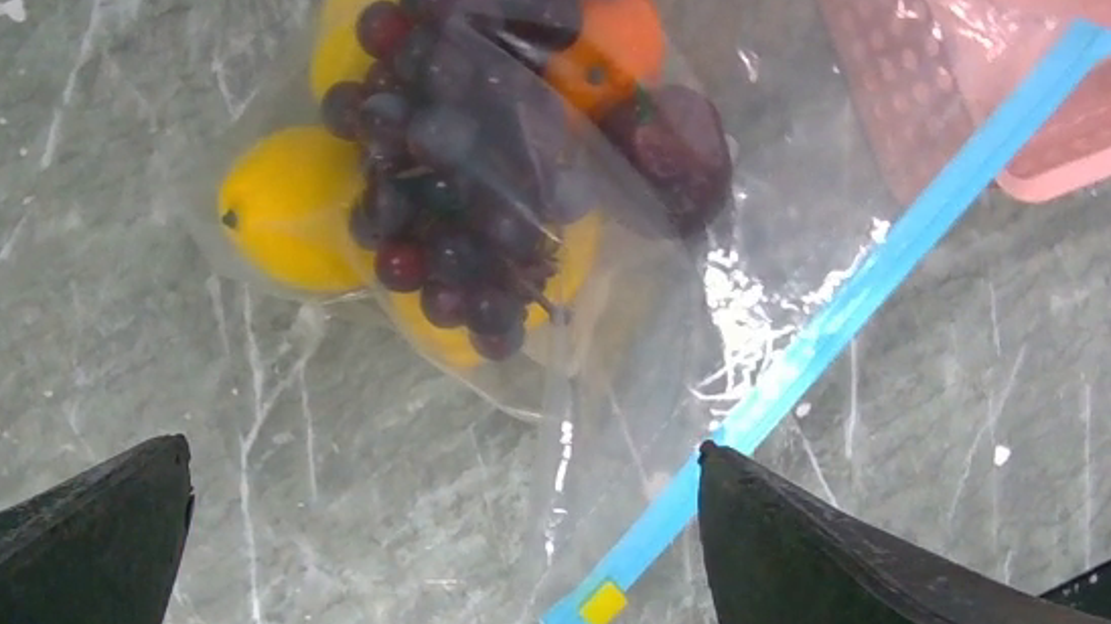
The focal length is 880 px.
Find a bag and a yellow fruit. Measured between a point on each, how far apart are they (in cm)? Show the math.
Bag: pixel (637, 122), depth ≈ 31.4 cm
Yellow fruit: pixel (290, 187), depth ≈ 31.2 cm
Offset in the image plane ≈ 12.6 cm
Depth offset = 31.4 − 31.2 = 0.2 cm
Distance = √(offset in the image plane² + depth offset²) = √(12.6² + 0.2²) = 12.6 cm
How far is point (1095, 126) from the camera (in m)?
0.400
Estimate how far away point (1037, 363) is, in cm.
43.2
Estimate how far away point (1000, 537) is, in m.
0.429
